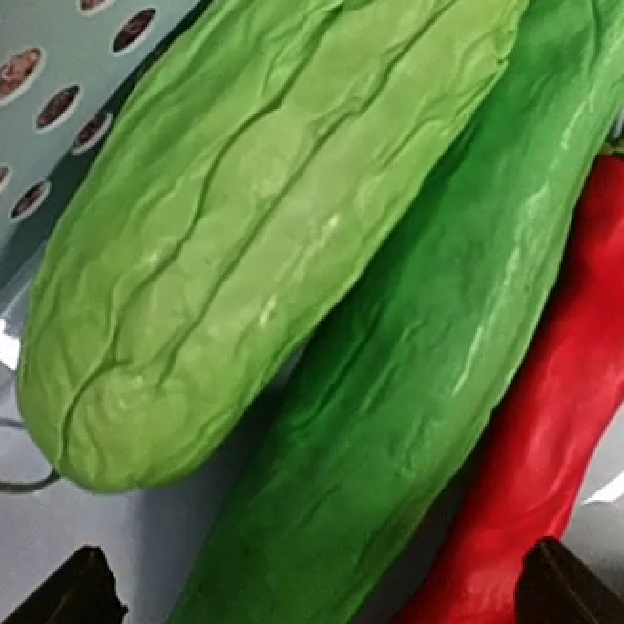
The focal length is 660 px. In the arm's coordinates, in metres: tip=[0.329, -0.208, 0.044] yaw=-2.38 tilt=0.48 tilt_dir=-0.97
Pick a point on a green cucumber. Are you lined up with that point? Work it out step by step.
Green cucumber: pixel (399, 382)
Going straight down, the gripper lands at: (320, 579)
Error right in the image ~ 0.012 m
Error up in the image ~ 0.033 m
Image right, in the arm's axes = (cos(yaw), sin(yaw)) = (cos(-2.38), sin(-2.38)) = (-0.724, -0.690)
Image up, in the arm's axes = (-sin(yaw), cos(yaw)) = (0.690, -0.724)
Move = error right * image right + error up * image up = 0.012 * (-0.724, -0.690) + 0.033 * (0.690, -0.724) = (0.014, -0.032) m
Target = tip + move = (0.329, -0.208) + (0.014, -0.032) = (0.343, -0.240) m
Distance to move = sqrt(0.014**2 + (-0.032)**2) = 0.035 m
Lined up (within 0.02 m)? 0.035 >= 0.02, so no
